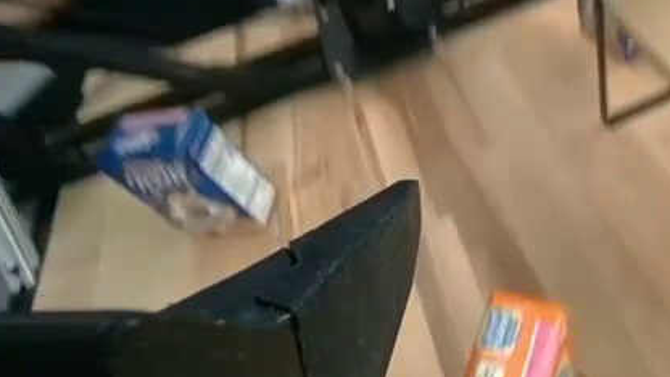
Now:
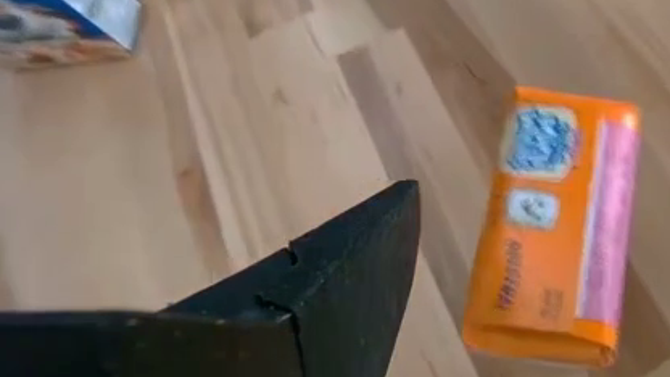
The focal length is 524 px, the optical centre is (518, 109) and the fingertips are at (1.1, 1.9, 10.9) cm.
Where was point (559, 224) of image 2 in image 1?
out of view
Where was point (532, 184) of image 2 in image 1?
[491, 358]
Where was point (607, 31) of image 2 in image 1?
[601, 224]
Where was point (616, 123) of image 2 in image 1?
[547, 321]
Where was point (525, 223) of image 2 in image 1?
out of view
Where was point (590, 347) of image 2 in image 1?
out of view
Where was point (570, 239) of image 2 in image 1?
out of view
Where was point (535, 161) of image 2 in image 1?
[495, 343]
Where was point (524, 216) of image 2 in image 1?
out of view
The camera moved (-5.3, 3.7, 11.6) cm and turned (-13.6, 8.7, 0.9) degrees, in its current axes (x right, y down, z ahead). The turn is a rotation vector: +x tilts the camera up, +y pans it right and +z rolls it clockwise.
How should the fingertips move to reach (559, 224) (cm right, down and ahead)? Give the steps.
In image 1: out of view, so can't triangulate
Depth by eye ≈ 13.8 cm
Right of the camera = (x - centre x) * depth / focal length = (559 - 518) * 13.8 / 524 = 1.1 cm
Down from the camera = (y - centre y) * depth / focal length = (224 - 109) * 13.8 / 524 = 3.0 cm
Offset = (right, down, depth) - fingertips = (1.1, 3.0, 13.8) - (1.1, 1.9, 10.9) = (0.0, 1.1, 2.9) cm
Would the fingertips close on that exact spot? no
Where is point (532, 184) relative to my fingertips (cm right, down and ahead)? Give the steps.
In image 1: (491, 358)
Lens distortion: small
Corrected for the turn = (491, 358) rotated by (13.6, -8.7, -0.9) degrees = (418, 222)
Parallax in x = 418 - 532 = -114 px
Pixels from centre = 418 - 518 = -100 px
Depth = (focal length * move right - pixels from centre * move ahead) / parallax = (524 * (-5.3) - (-100) * 11.6) / (-114) = (-2777.2 - (-1160)) / (-114) = -1617.2 / (-114) = 14.2 cm
Right of the camera = (x - centre x) * depth / focal length = (532 - 518) * 14.2 / 524 = 0.4 cm
Down from the camera = (y - centre y) * depth / focal length = (184 - 109) * 14.2 / 524 = 2.0 cm
Offset = (right, down, depth) - fingertips = (0.4, 2.0, 14.2) - (1.1, 1.9, 10.9) = (-0.7, 0.1, 3.3) cm
Would the fingertips close on that exact spot? no
